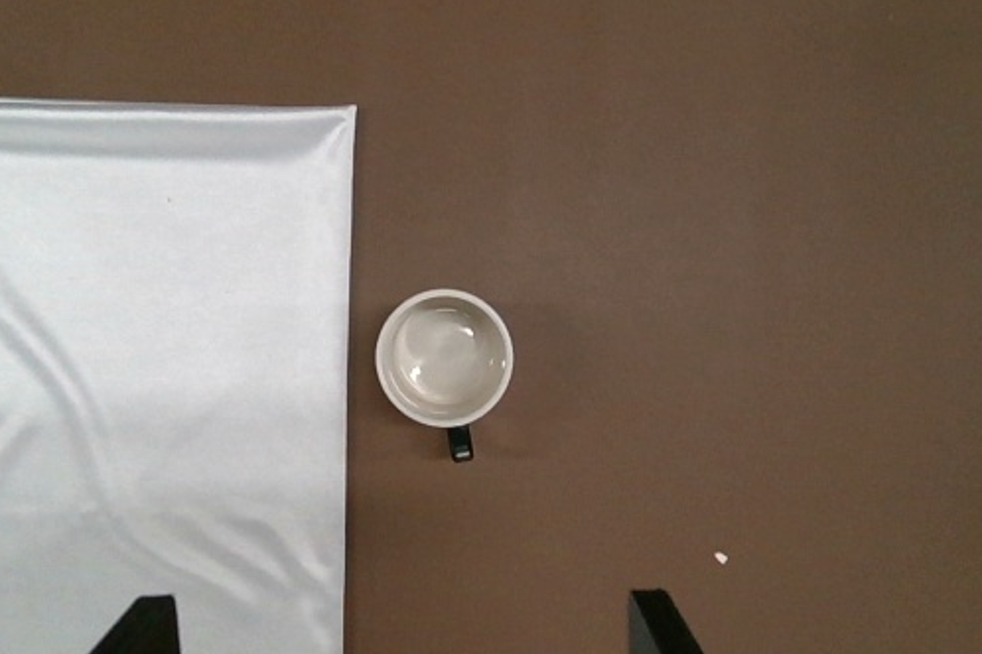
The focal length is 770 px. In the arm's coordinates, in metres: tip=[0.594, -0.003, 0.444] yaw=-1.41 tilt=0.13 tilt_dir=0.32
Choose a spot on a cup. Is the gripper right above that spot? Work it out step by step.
Cup: pixel (444, 347)
Going straight down, the gripper lands at: (448, 415)
Offset right in the picture ≈ -0.004 m
Offset up in the picture ≈ 0.048 m
Picture right, in the arm's axes = (cos(yaw), sin(yaw)) = (cos(-1.41), sin(-1.41)) = (0.160, -0.987)
Picture up, in the arm's axes = (-sin(yaw), cos(yaw)) = (0.987, 0.160)
Move = offset right × picture right + offset up × picture up = -0.004 × (0.160, -0.987) + 0.048 × (0.987, 0.160) = (0.047, 0.012) m
Goal = tip + move = (0.594, -0.003) + (0.047, 0.012) = (0.641, 0.009) m
Length of the move = √(0.047² + 0.012²) = 0.049 m
Lined up (within 0.02 m)? 0.049 ≥ 0.02, so no
